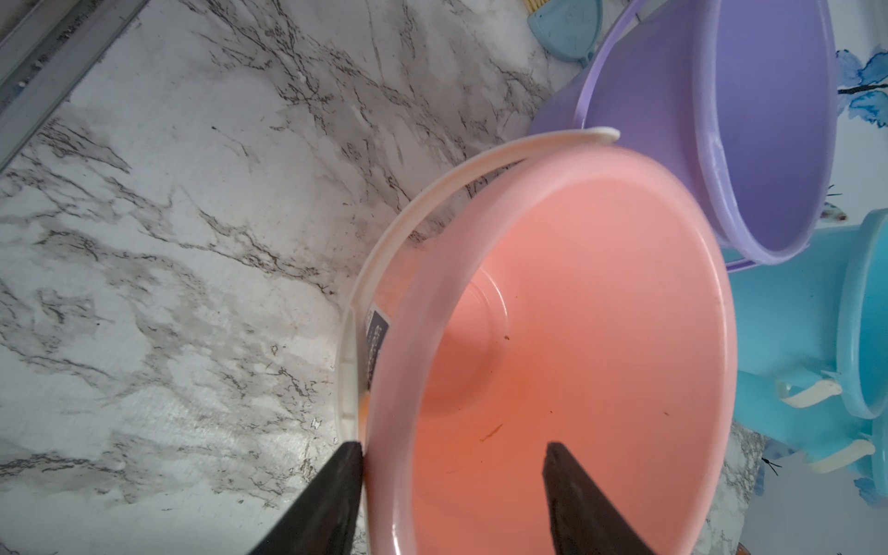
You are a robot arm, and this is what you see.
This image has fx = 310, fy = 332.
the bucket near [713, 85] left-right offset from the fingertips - right: 14cm
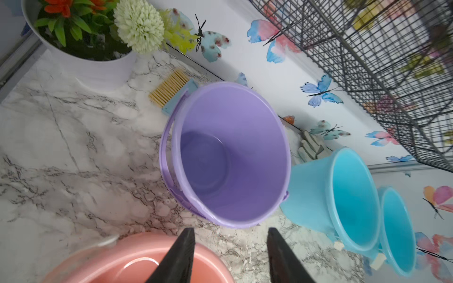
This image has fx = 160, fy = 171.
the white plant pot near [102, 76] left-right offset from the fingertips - left: 20cm
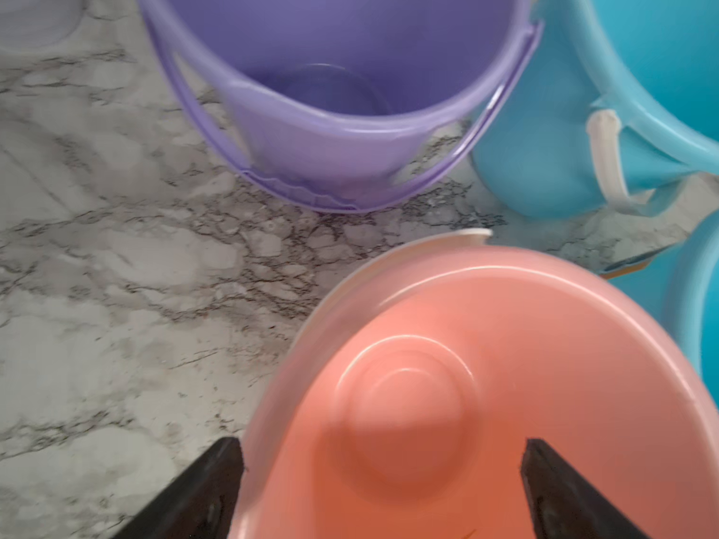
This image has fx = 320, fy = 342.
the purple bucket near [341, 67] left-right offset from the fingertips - left: 4cm
